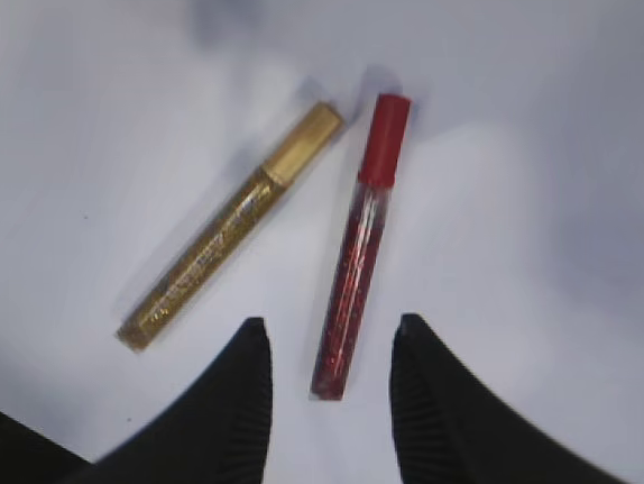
How far is the spot at (x=379, y=234) from where the picture was taken?
A: 9.3 cm
B: 44.4 cm
C: 20.3 cm
=> C
Is the red tube at (x=359, y=247) less than 10 cm from the camera?
A: No
B: Yes
=> A
How far is the spot at (x=19, y=220) from where the picture was taken?
A: 2.2 cm
B: 4.8 cm
C: 22.5 cm
D: 10.4 cm
=> C
